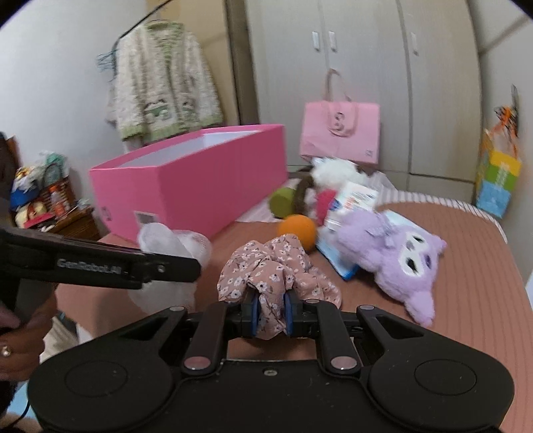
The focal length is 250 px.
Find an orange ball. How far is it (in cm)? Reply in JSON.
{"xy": [300, 226], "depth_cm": 25.0}
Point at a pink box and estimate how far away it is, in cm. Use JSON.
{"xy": [197, 181], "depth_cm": 26.0}
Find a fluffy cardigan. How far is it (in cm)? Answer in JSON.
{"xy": [165, 91], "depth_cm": 94.3}
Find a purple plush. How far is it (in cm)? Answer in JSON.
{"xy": [402, 254], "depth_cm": 17.7}
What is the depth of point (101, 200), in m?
0.315
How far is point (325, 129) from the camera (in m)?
0.910
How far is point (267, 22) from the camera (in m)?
0.827
